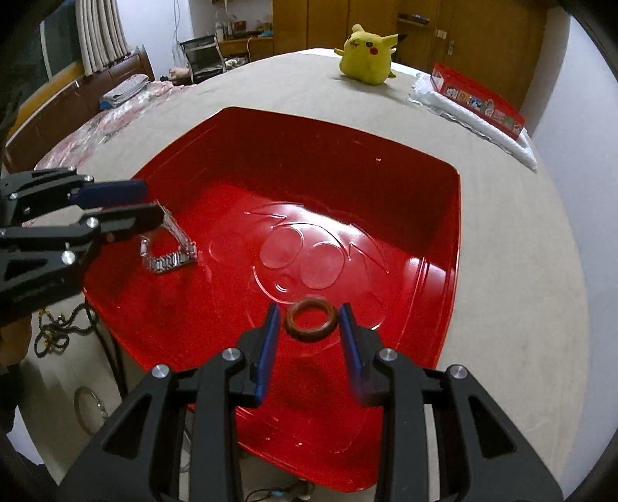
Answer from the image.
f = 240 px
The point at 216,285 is 0.0 cm above the work surface.
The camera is 16.5 cm above the work surface.
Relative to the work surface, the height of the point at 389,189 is 2.2 cm.
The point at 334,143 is 4.7 cm above the work surface.
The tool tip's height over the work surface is 3.7 cm.
